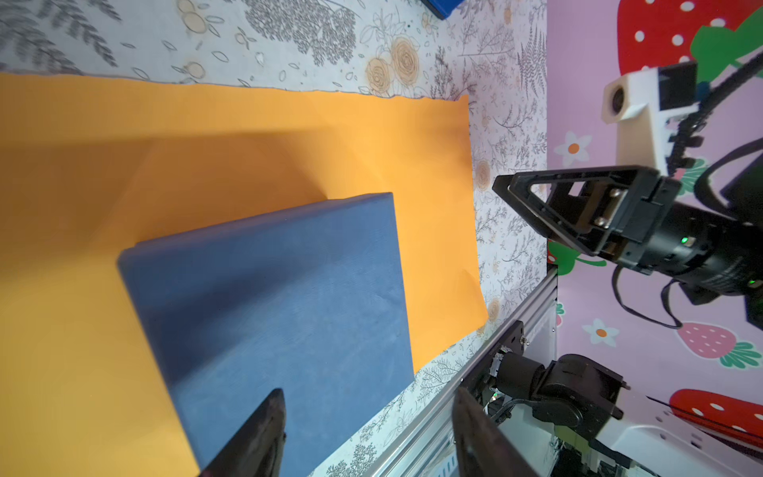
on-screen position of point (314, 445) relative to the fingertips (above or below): below
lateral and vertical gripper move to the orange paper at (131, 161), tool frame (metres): left 0.13, up 0.06
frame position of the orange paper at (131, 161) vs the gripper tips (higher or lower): higher
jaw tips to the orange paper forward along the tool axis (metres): 0.09
